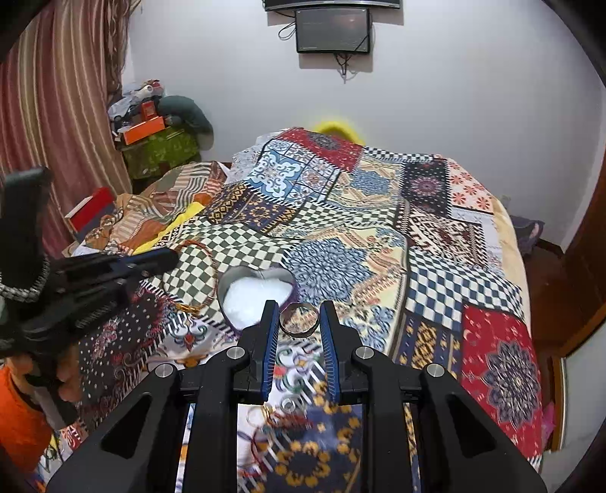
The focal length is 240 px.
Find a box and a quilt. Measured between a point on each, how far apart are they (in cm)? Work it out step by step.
Box: at (253, 299), depth ≈ 27.5 cm
Quilt: at (435, 265), depth ≈ 29.5 cm
Offset in the image plane ≈ 25.5 cm
Depth offset = 29.5 - 27.5 = 2.0 cm
Total distance = √(offset in the image plane² + depth offset²) = √(25.5² + 2.0²) = 25.6 cm
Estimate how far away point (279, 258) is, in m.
0.34
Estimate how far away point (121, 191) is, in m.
1.39
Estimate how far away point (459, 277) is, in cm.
26.5
